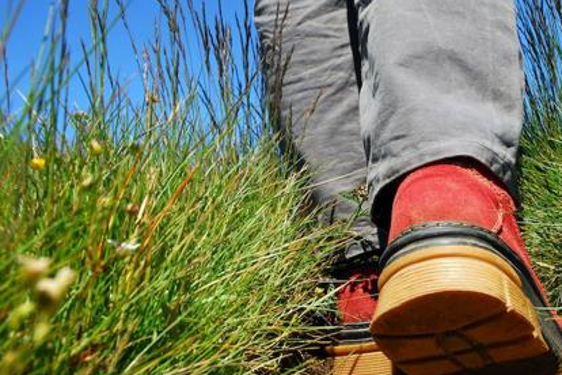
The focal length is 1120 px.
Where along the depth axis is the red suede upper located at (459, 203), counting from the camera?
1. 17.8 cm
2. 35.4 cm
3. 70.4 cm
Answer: 3
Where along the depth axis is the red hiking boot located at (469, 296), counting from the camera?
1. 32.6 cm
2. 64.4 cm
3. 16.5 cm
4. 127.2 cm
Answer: 2
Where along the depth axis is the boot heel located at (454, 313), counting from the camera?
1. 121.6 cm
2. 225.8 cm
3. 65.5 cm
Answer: 3
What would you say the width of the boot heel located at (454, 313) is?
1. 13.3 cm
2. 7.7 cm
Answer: 2
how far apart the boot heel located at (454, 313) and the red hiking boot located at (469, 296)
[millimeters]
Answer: 17 mm.
